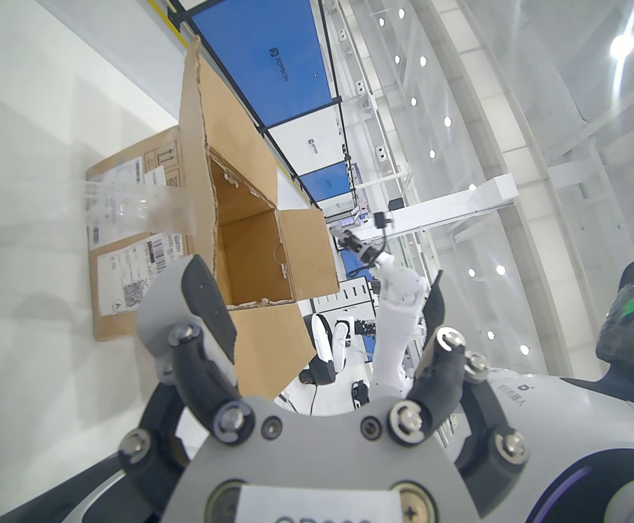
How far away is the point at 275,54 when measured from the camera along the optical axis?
2100 mm

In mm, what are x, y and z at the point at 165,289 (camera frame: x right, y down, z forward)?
(-59, 11, 87)

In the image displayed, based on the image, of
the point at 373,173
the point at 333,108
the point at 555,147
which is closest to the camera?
the point at 333,108

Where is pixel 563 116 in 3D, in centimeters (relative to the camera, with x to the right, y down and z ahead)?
(375.6, -226.9, 332.7)

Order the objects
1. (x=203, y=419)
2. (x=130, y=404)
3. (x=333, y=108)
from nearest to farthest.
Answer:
(x=203, y=419) < (x=130, y=404) < (x=333, y=108)

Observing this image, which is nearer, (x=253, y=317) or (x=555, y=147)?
(x=253, y=317)

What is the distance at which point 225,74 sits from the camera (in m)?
2.186

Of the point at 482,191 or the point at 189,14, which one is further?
the point at 482,191

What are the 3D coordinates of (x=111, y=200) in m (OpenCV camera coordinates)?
(-0.253, -0.072, 0.271)

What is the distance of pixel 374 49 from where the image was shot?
18.566ft

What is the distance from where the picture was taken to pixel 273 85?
2.403 m

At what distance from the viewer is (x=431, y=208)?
15.738ft

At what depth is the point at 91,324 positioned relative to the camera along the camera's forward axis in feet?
0.863

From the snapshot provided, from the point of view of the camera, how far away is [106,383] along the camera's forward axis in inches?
10.21

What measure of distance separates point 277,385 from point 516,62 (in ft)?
19.553

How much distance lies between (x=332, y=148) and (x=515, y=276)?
4350mm

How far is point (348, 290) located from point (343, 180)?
7.052 feet

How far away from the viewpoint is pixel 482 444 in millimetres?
63

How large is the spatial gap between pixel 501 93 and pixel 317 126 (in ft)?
12.399

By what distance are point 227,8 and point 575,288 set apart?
6.077 meters

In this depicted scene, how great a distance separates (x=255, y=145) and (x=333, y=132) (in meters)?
3.173

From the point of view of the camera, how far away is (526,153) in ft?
13.454

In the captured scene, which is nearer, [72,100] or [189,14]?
[72,100]
